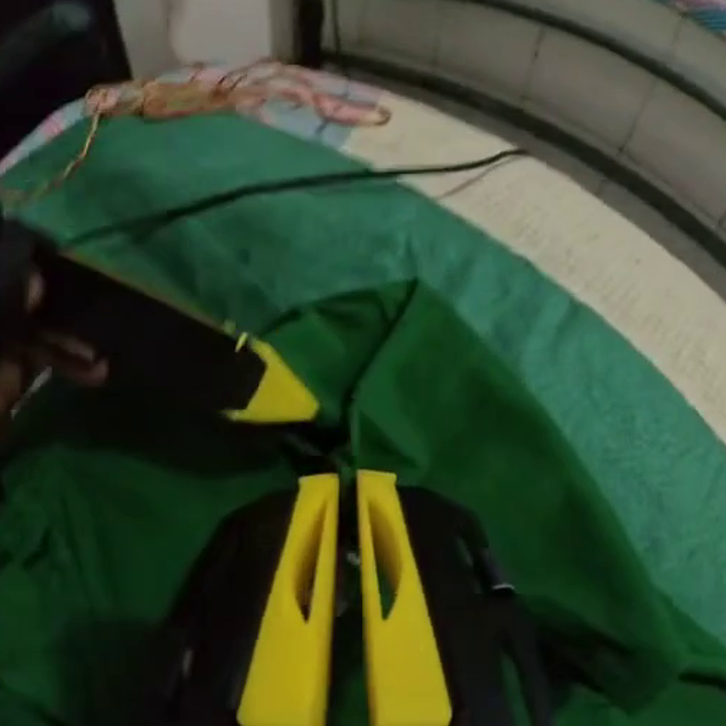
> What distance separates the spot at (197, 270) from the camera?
32 centimeters
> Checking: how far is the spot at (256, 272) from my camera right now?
32 centimeters
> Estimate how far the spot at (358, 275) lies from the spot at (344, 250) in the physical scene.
3 centimeters
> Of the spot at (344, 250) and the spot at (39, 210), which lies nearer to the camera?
the spot at (344, 250)
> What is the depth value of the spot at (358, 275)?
32 centimeters
